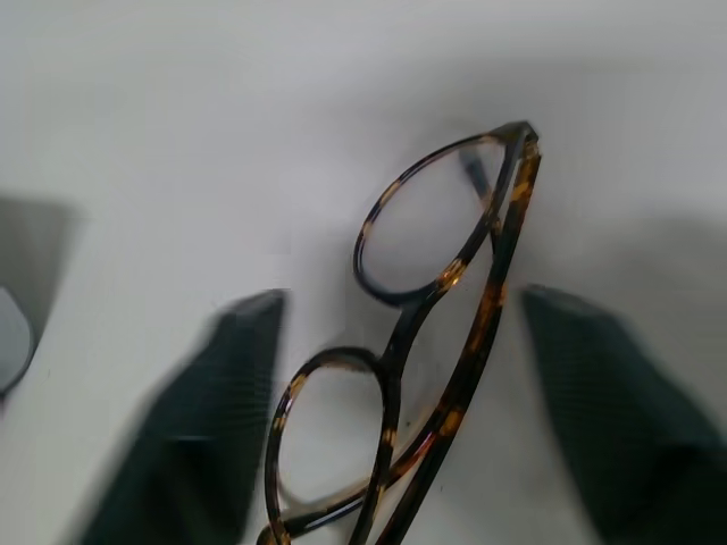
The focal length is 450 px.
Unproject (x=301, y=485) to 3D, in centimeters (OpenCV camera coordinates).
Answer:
(-1.4, 5.4, 11.3)

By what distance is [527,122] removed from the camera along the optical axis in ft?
0.42

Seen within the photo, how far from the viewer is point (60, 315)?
162mm

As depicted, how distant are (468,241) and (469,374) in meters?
0.04

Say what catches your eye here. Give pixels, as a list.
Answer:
- glasses [398,342]

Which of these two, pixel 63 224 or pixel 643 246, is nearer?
pixel 643 246

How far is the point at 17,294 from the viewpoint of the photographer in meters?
0.17

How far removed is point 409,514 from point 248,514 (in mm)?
41

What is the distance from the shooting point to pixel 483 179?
0.420ft

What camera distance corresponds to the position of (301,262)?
0.14 m

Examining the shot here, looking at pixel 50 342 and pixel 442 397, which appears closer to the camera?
pixel 442 397

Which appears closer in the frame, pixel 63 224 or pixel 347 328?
pixel 347 328

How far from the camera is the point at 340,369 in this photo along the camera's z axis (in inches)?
4.75

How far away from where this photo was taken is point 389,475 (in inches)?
4.13

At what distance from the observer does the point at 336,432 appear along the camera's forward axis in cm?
11.4

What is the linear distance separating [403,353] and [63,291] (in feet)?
0.43

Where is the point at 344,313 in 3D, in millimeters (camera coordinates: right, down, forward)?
(-4, 12, 127)
